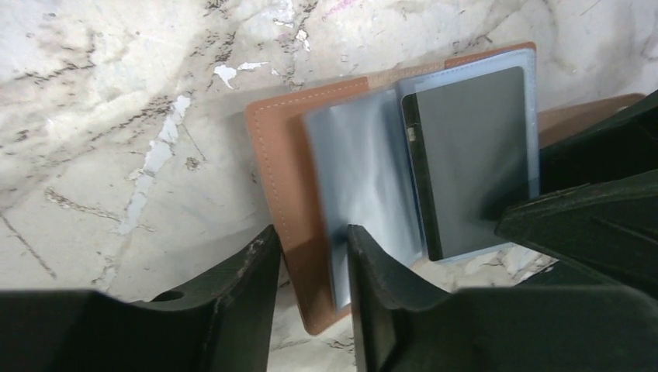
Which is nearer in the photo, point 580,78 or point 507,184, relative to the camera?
point 507,184

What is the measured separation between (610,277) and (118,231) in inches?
7.84

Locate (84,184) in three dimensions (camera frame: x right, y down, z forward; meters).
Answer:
(-0.092, -0.002, 0.124)

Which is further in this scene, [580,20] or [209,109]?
[580,20]

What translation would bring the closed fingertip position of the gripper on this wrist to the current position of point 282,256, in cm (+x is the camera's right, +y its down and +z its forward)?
(-1.6, 1.2, 0.7)

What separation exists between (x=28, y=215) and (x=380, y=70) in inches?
5.94

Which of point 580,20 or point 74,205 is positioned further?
point 580,20

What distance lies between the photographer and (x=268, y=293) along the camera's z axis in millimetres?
115

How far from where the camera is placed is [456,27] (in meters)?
0.164

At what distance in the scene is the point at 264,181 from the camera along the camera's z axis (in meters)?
0.135

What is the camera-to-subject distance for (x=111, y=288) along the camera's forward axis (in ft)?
0.445

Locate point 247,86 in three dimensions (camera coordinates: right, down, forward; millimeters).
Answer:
(-35, -42, 136)

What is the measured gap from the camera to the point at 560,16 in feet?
0.607

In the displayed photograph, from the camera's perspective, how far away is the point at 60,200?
0.122 m

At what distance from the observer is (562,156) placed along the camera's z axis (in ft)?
0.553

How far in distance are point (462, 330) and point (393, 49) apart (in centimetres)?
14.4

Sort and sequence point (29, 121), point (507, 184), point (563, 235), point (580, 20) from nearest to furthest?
1. point (29, 121)
2. point (563, 235)
3. point (507, 184)
4. point (580, 20)

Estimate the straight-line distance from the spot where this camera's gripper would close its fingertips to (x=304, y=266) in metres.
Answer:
0.017

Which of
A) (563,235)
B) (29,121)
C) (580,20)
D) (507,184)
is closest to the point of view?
(29,121)

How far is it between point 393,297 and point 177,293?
0.048m

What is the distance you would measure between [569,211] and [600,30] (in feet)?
0.455

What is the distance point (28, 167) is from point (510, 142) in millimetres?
192

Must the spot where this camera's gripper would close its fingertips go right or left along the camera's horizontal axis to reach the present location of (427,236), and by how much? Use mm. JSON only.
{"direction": "right", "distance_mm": 54}

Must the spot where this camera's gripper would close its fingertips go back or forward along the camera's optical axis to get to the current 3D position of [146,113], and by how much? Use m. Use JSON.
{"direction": "back", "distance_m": 0.024}

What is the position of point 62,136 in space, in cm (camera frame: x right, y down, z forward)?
(-9.6, -1.9, 11.8)

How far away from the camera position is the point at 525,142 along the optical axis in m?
0.153

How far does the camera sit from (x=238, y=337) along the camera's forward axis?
0.078 meters
